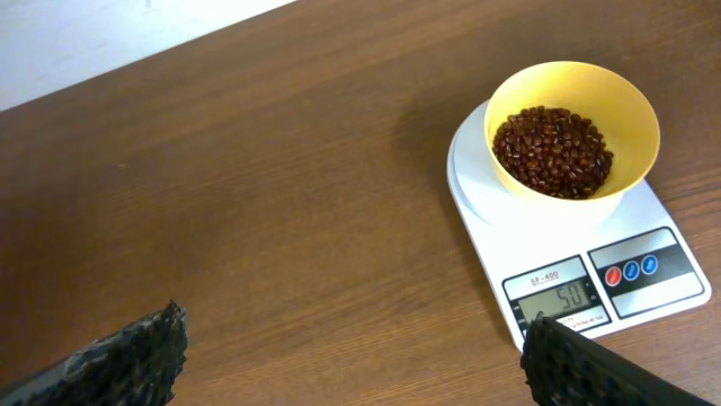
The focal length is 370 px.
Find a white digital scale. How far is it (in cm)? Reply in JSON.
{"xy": [604, 272], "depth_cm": 29.0}
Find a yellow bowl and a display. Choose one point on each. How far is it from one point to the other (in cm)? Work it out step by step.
Yellow bowl: at (577, 86), depth ≈ 29.7 cm
Display: at (564, 299), depth ≈ 29.0 cm
Offset across the image ≈ 17.3 cm
Depth offset = 29.7 − 29.0 = 0.7 cm
Distance = √(offset across the image² + depth offset²) = √(17.3² + 0.7²) = 17.3 cm
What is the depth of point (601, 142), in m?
0.302
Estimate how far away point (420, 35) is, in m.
0.433
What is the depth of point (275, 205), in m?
0.386
